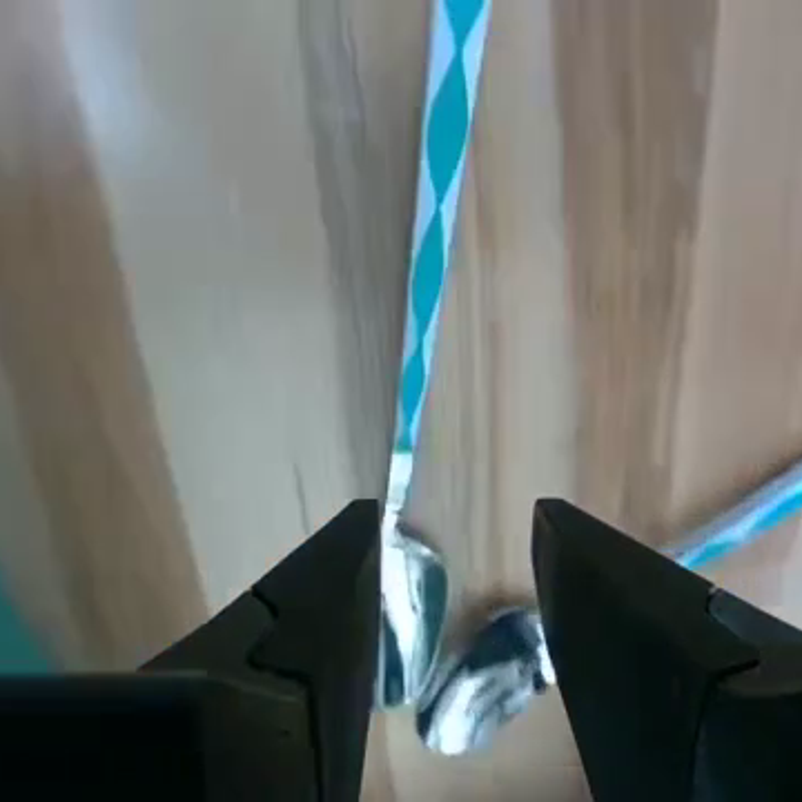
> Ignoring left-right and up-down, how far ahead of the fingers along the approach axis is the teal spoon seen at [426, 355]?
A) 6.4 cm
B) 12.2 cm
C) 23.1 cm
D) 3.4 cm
A) 6.4 cm
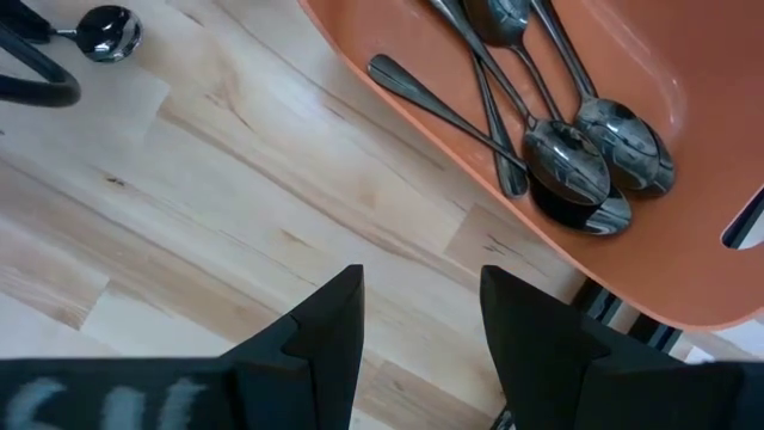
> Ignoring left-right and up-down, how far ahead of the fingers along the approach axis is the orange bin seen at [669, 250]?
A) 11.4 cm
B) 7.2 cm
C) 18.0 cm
A) 11.4 cm
